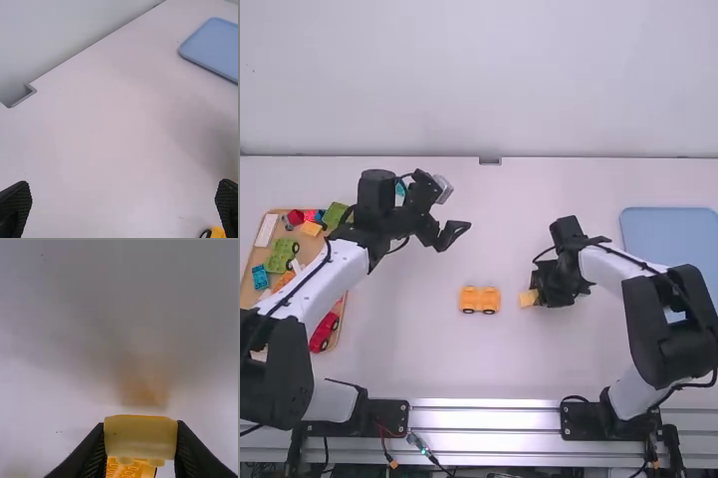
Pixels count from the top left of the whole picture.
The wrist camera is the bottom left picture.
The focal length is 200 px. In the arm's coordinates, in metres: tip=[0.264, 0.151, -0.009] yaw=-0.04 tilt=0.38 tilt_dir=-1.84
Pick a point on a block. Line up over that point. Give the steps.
Block: at (141, 439)
Going straight down, the gripper lands at: (140, 432)
Error right in the picture ~ 0.001 m
Error up in the picture ~ 0.012 m (measured in the arm's xy plane; from this camera angle, the point appears below the landing spot)
Picture right, in the arm's axes = (cos(yaw), sin(yaw)) = (cos(-0.04), sin(-0.04)) = (0.999, -0.040)
Picture up, in the arm's axes = (-sin(yaw), cos(yaw)) = (0.040, 0.999)
Move = error right * picture right + error up * picture up = 0.001 * (0.999, -0.040) + 0.012 * (0.040, 0.999) = (0.001, 0.012) m
Target = tip + move = (0.264, 0.151) + (0.001, 0.012) = (0.265, 0.163) m
Distance to move = sqrt(0.001**2 + 0.012**2) = 0.012 m
Lined up already (within 0.02 m)? 0.012 < 0.02, so yes
